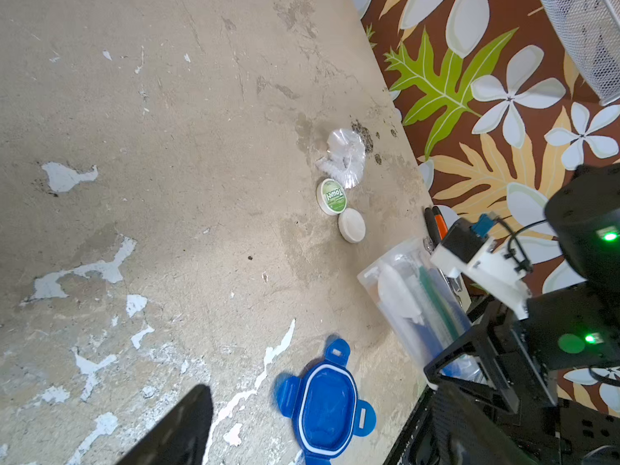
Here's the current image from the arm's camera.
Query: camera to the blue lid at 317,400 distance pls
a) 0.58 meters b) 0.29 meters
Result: b
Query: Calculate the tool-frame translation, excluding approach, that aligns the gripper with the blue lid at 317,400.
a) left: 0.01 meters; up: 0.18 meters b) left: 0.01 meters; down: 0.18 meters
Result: b
